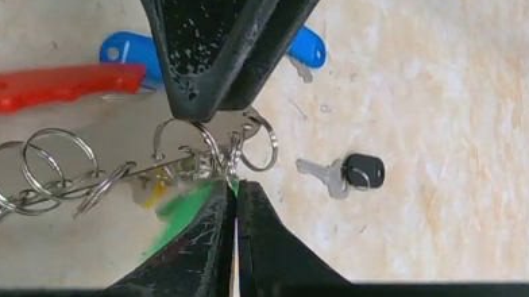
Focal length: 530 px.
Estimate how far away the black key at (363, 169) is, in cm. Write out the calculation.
Real span ≈ 2.3 cm
Edge pixels: (363, 154), (363, 188)
Apparent span = 188 - 154 = 34 px
Depth = focal length · real span / apparent span = 530 · 2.3 / 34 = 35.9 cm
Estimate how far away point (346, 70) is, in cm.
35.9
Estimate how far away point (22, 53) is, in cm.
21.5
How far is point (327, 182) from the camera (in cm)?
34.3
